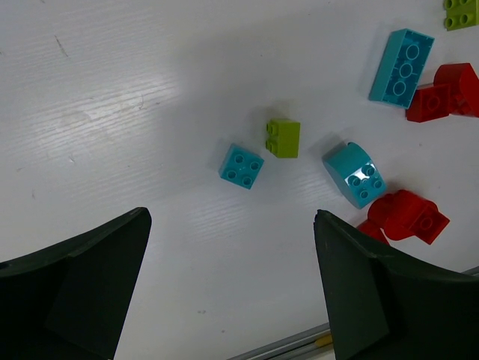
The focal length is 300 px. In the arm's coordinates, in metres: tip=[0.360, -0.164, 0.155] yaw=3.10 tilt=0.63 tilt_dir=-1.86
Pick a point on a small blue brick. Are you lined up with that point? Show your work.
Small blue brick: pixel (408, 49)
Going straight down, the gripper lands at: (207, 161)
Offset right in the image ~ 0.177 m
Offset up in the image ~ 0.102 m
Image right, in the arm's axes = (cos(yaw), sin(yaw)) = (cos(3.10), sin(3.10)) = (-0.999, 0.042)
Image up, in the arm's axes = (-sin(yaw), cos(yaw)) = (-0.042, -0.999)
Move = offset right * image right + offset up * image up = 0.177 * (-0.999, 0.042) + 0.102 * (-0.042, -0.999) = (-0.181, -0.094) m
Target = tip + move = (0.360, -0.164) + (-0.181, -0.094) = (0.179, -0.258) m
Length of the move = sqrt((-0.181)**2 + (-0.094)**2) = 0.204 m
Lined up (within 0.02 m)? 0.204 >= 0.02, so no
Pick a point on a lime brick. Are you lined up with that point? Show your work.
Lime brick: pixel (283, 130)
Going straight down, the gripper lands at: (207, 161)
Offset right in the image ~ 0.063 m
Offset up in the image ~ 0.031 m
Image right, in the arm's axes = (cos(yaw), sin(yaw)) = (cos(3.10), sin(3.10)) = (-0.999, 0.042)
Image up, in the arm's axes = (-sin(yaw), cos(yaw)) = (-0.042, -0.999)
Move = offset right * image right + offset up * image up = 0.063 * (-0.999, 0.042) + 0.031 * (-0.042, -0.999) = (-0.064, -0.028) m
Target = tip + move = (0.360, -0.164) + (-0.064, -0.028) = (0.296, -0.192) m
Length of the move = sqrt((-0.064)**2 + (-0.028)**2) = 0.070 m
Lined up (within 0.02 m)? 0.070 >= 0.02, so no
